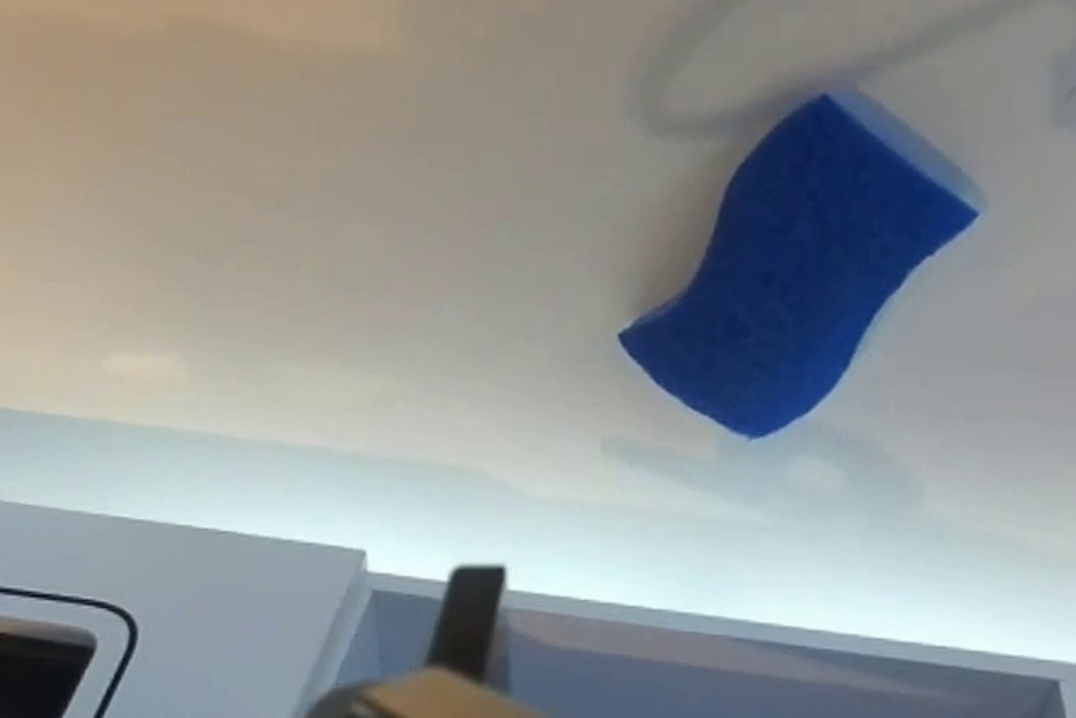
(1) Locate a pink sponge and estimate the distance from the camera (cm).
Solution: No pink sponge visible
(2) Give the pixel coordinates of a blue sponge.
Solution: (802, 269)
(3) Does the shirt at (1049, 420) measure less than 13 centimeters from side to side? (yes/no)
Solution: Not in this picture
